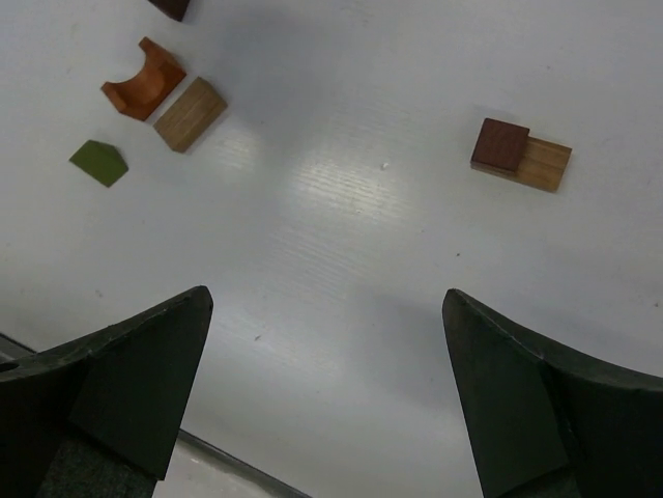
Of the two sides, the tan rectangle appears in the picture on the left.
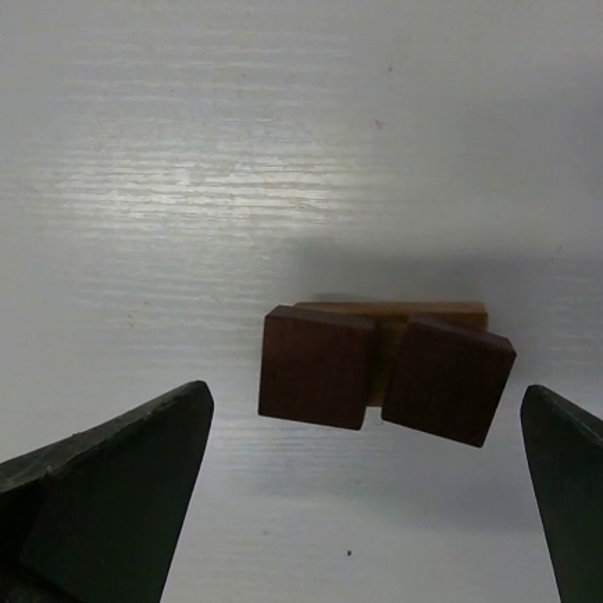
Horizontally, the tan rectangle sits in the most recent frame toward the right.
